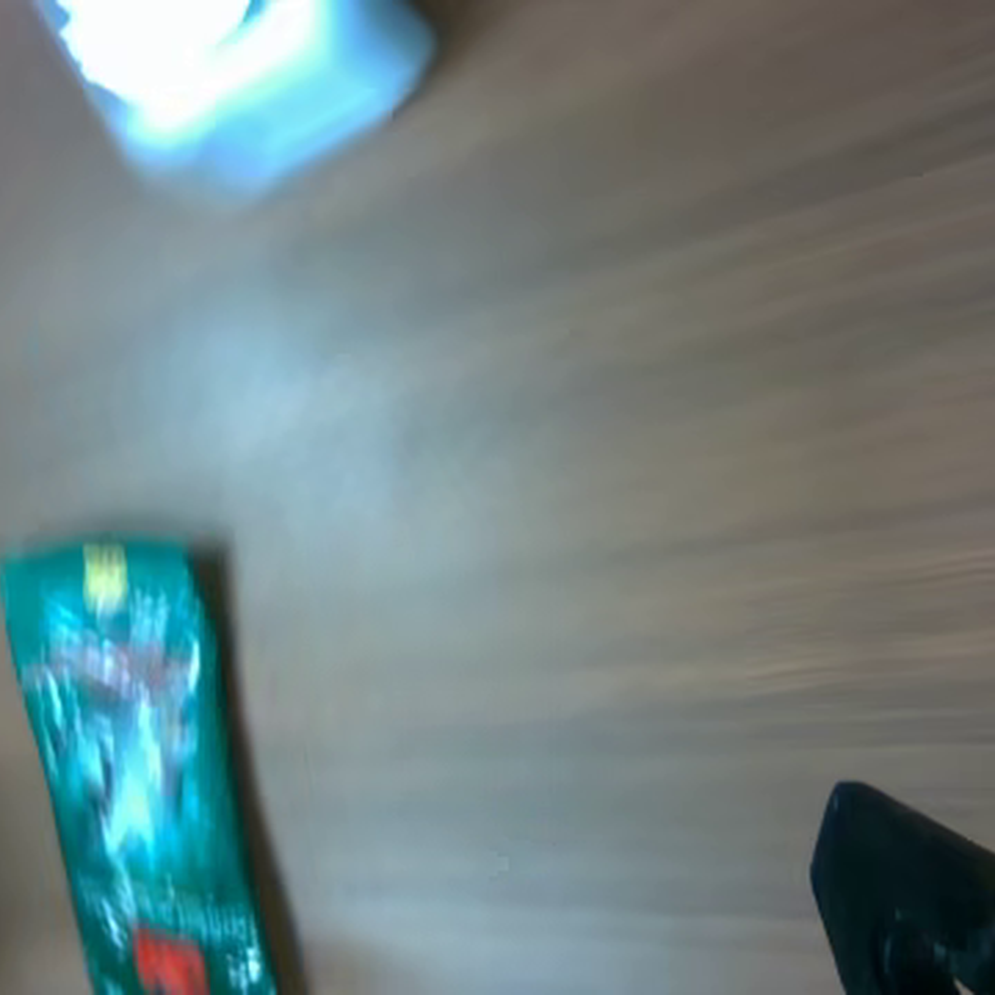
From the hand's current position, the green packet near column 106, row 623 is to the left.
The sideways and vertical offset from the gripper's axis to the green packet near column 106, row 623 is 13.4 centimeters to the left and 16.1 centimeters down.
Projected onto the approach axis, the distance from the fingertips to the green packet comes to 28.9 centimeters.
